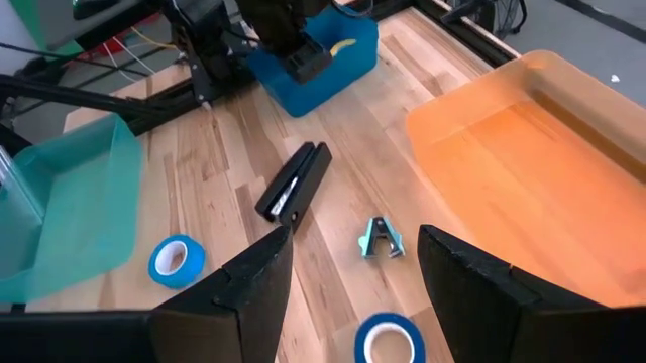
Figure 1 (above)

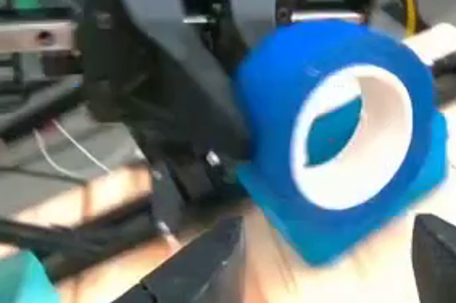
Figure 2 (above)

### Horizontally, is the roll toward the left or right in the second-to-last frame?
Left.

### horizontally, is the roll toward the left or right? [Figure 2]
Right.

